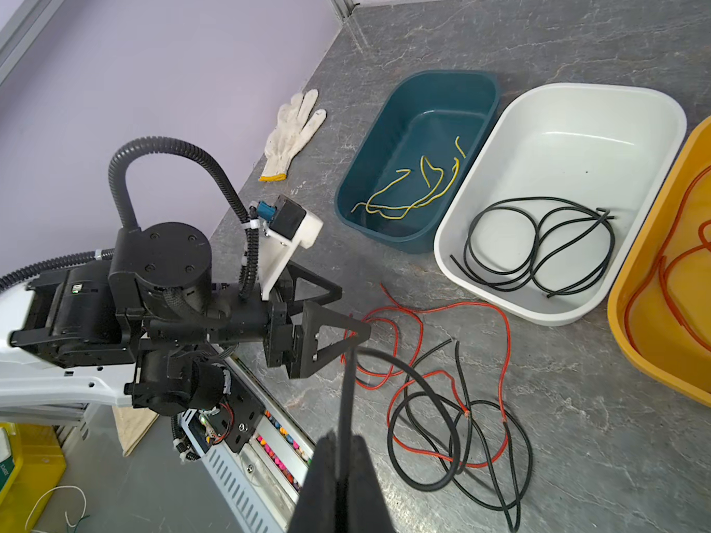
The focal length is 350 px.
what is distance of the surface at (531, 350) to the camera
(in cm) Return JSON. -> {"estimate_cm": 37.3}
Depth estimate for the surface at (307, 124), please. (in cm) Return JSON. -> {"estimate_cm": 68.9}
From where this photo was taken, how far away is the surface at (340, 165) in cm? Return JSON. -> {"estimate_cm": 61.2}
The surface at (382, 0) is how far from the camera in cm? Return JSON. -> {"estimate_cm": 75.2}
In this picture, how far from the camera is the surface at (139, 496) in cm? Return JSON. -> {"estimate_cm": 54.1}
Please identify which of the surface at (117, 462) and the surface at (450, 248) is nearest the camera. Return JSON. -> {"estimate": "surface at (450, 248)"}
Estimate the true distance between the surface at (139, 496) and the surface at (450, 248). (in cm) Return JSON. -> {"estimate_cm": 59.2}
